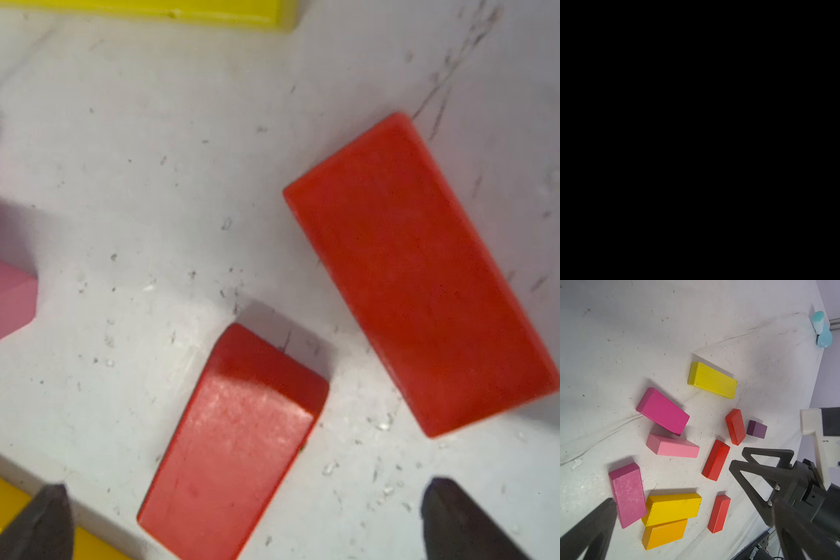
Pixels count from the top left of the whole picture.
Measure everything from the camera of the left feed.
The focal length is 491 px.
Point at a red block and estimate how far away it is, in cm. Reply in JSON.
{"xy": [234, 452], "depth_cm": 12.1}
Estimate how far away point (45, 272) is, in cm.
14.9
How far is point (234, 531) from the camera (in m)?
0.12
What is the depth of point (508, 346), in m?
0.10
